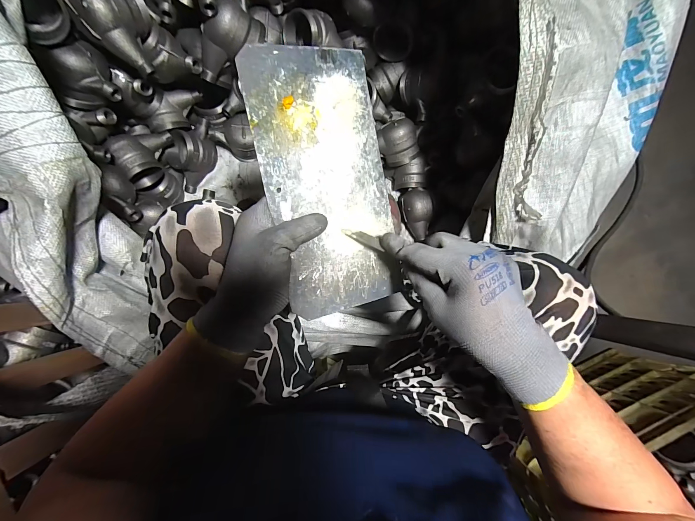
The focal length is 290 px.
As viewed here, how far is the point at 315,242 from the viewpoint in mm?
266

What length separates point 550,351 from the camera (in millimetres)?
218

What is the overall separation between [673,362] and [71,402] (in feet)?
3.979

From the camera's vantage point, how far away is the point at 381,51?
585mm

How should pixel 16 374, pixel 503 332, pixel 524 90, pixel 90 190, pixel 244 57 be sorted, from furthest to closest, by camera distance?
pixel 16 374
pixel 524 90
pixel 90 190
pixel 244 57
pixel 503 332

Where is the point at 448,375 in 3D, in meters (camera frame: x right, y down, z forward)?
(0.126, 0.143, 0.364)

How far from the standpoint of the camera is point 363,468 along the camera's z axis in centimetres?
21.2

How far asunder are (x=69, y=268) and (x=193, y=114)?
468 millimetres

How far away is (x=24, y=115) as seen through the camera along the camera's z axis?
0.252m

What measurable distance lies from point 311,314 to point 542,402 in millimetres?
192

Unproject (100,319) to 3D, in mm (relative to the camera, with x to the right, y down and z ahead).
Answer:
(-304, 72, 361)

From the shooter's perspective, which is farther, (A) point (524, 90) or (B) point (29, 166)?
(A) point (524, 90)

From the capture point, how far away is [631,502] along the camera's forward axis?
220mm

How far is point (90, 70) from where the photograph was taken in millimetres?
457

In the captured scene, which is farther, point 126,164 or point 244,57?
point 126,164

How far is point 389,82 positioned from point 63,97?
0.576m

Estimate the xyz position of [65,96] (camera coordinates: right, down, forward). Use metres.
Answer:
(-0.455, -0.265, 0.474)

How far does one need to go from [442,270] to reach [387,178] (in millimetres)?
526

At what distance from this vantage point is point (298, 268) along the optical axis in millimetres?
260

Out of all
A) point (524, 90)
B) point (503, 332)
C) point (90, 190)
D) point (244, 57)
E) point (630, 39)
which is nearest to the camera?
point (503, 332)

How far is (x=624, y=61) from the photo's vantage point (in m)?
0.475

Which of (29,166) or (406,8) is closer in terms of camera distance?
(29,166)

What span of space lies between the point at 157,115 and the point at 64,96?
0.144 m
